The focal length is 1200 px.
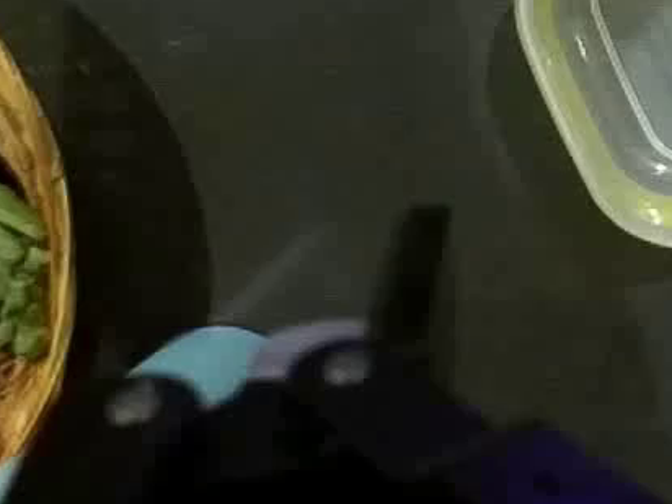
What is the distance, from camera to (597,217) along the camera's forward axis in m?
0.431

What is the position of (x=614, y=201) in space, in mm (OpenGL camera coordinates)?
(87, 15, -370)

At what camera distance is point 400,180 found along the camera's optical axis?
44.5cm

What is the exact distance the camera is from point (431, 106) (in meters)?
0.436

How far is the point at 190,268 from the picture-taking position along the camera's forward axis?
471mm

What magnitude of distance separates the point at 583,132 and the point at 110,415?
0.282 meters

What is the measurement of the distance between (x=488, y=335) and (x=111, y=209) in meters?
0.149

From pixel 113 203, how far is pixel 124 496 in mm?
378

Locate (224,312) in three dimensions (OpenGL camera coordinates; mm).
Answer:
(-40, -22, -472)

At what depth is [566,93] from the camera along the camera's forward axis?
14.78 inches

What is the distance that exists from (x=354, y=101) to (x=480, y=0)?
0.060m

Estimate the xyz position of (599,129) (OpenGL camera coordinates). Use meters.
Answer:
(0.093, 0.043, -0.414)

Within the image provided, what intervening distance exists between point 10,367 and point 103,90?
0.348 feet

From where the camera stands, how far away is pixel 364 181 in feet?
1.471

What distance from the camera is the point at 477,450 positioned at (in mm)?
97

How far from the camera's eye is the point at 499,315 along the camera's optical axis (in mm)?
447

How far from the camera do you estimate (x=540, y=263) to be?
17.30 inches
